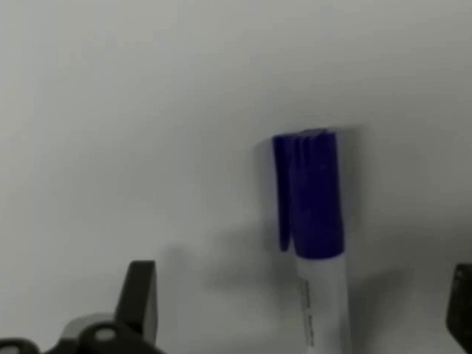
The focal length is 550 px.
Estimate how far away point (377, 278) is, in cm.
18.3
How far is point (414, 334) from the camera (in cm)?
18.8
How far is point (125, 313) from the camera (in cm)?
12.7
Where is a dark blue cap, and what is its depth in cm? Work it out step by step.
Position in the image: (305, 149)
Opposite edges: (303, 131), (313, 258)
Size in the image = sqrt((313 - 303)^2 + (258 - 131)^2) = 127 px
Actual size ≈ 3.8 cm
Depth = focal length * actual size / size in the image = 550 * 3.8 / 127 = 16.5 cm
